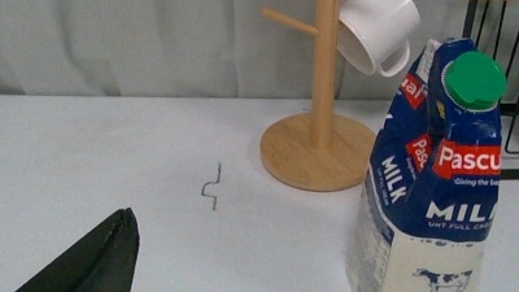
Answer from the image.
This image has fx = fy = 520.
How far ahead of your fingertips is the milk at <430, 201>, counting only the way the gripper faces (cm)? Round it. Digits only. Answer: 14
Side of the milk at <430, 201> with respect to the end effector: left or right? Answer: right
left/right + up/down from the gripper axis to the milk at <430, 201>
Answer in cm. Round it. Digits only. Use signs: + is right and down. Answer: 7, 12
